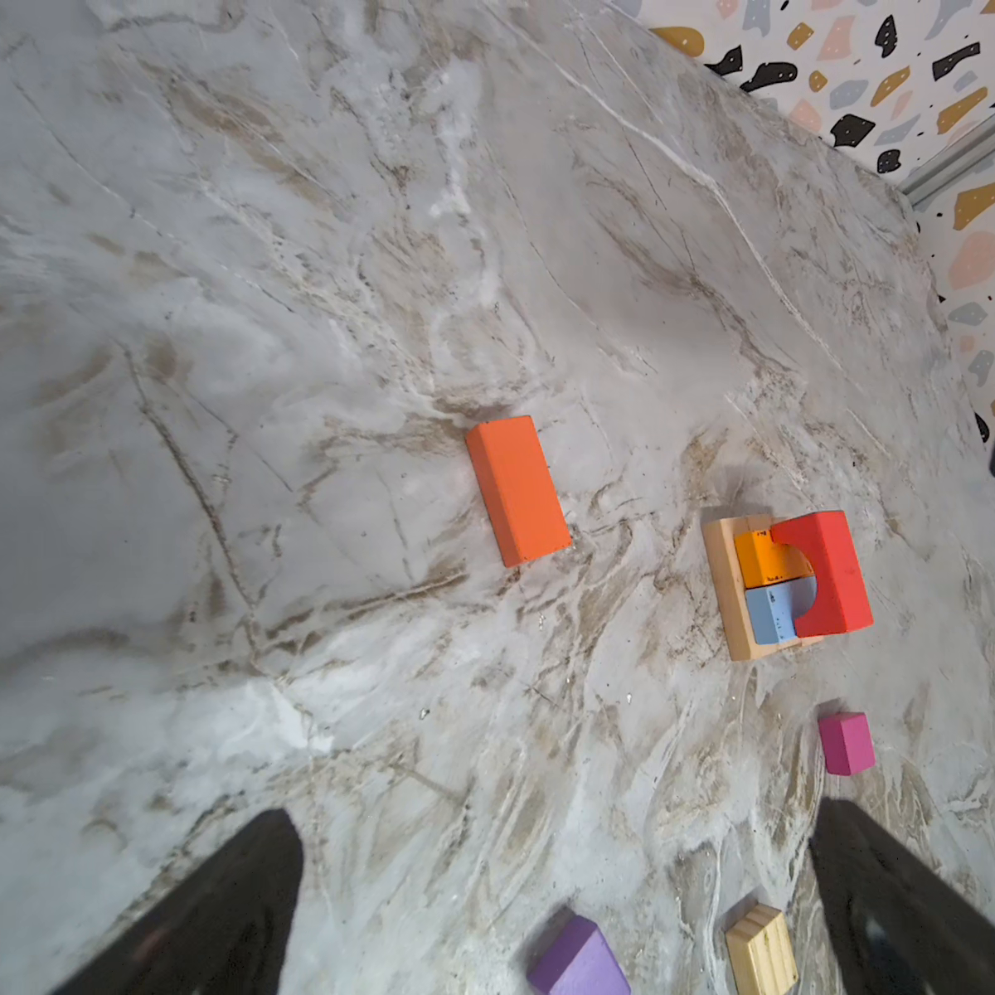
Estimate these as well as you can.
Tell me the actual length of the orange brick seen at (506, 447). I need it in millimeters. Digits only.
59
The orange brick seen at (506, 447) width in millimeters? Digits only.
32
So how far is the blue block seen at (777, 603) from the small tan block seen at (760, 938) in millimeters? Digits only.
151
